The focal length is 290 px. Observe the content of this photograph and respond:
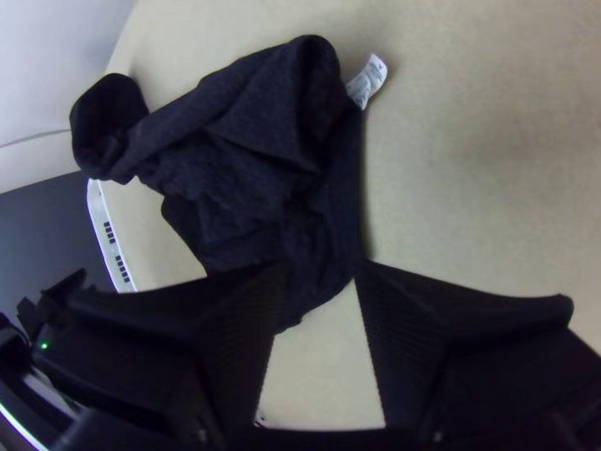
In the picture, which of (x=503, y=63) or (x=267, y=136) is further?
(x=267, y=136)

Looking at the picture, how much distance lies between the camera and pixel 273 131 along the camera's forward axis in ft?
0.490

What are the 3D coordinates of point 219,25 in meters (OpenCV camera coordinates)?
(-0.075, -0.169, 0.196)

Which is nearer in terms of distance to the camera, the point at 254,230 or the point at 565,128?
the point at 565,128

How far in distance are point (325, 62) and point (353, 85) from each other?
0.024 meters

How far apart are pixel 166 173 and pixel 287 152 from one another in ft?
0.435

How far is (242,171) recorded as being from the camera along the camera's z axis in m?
0.187

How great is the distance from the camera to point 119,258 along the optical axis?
87.9 cm

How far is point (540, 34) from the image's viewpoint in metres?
0.076

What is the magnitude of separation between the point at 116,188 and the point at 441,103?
59.2 cm

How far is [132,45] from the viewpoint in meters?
0.315

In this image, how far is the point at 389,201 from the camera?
16.1 centimetres

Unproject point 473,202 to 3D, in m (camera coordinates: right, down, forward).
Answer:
(0.090, -0.010, 0.131)

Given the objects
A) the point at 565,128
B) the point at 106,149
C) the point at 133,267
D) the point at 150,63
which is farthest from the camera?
the point at 133,267

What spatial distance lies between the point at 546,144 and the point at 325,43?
0.407 ft

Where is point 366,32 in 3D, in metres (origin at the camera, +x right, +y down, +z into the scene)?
(0.036, -0.108, 0.131)

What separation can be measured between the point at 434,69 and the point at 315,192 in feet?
0.339

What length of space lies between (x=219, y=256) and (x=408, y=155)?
6.80 inches

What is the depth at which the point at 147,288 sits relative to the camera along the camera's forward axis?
22.02 inches

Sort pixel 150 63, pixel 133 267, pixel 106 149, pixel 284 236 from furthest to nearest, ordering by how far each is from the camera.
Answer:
pixel 133 267 → pixel 150 63 → pixel 106 149 → pixel 284 236

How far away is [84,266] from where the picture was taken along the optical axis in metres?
1.174

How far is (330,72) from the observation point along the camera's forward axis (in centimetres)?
13.2

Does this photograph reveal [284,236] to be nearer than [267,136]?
No
